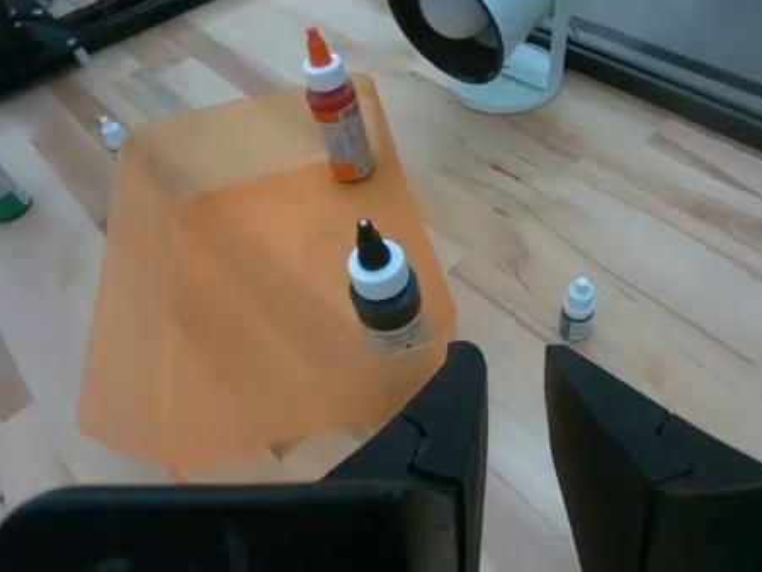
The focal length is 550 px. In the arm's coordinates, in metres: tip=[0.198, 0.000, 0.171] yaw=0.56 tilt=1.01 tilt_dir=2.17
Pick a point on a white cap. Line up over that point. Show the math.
White cap: pixel (580, 300)
Where the gripper would land: (507, 556)
Gap right in the image ≈ 0.047 m
Gap up in the image ≈ 0.125 m
Image right, in the arm's axes = (cos(yaw), sin(yaw)) = (cos(0.56), sin(0.56)) = (0.847, 0.531)
Image up, in the arm's axes = (-sin(yaw), cos(yaw)) = (-0.531, 0.847)
Move = gap right · image right + gap up · image up = 0.047 · (0.847, 0.531) + 0.125 · (-0.531, 0.847) = (-0.027, 0.131) m
Goal = tip + move = (0.198, 0.000) + (-0.027, 0.131) = (0.171, 0.131) m
Length of the move = √((-0.027)² + 0.131²) = 0.134 m
Already lined up (within 0.02 m)? 0.134 ≥ 0.02, so no
